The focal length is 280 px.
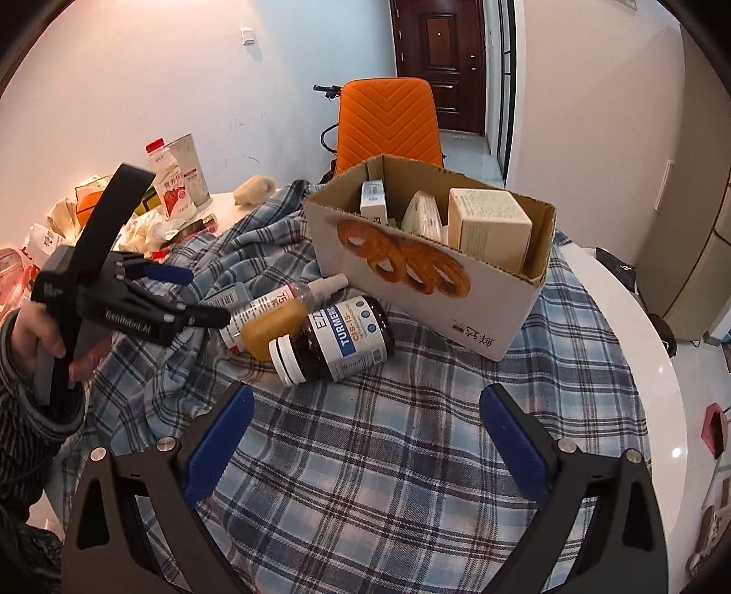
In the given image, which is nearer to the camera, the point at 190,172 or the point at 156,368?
the point at 156,368

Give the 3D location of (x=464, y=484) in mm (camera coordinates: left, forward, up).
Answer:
(-67, 152, -119)

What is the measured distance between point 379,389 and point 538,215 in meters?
0.222

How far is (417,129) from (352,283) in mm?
923

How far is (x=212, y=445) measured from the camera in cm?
7.2

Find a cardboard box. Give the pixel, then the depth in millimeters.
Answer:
(439, 293), 209 millimeters

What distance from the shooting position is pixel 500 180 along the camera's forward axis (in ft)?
7.016

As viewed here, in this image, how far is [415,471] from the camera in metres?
0.165

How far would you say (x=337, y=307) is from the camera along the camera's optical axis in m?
0.206

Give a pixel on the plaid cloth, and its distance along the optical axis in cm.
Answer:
(389, 457), 17.5 cm

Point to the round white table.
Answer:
(640, 329)

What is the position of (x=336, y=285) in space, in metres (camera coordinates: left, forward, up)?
(0.027, 0.269, 0.019)

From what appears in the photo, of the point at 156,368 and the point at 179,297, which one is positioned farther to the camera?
the point at 179,297

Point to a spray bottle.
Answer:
[283,302]

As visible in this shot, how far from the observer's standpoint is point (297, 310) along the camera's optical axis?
8.70 inches

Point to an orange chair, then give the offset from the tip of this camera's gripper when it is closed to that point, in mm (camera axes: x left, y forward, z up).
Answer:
[389,119], offset (-92, 771, 745)

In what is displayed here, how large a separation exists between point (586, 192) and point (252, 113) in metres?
1.769

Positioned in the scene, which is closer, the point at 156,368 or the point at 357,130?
the point at 156,368

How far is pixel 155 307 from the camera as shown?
0.464 feet

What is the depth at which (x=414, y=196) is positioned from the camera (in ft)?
0.954

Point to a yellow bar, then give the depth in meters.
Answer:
(270, 327), 0.216 meters

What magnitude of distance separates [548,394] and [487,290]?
0.103 meters

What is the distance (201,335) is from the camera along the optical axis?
0.821 feet
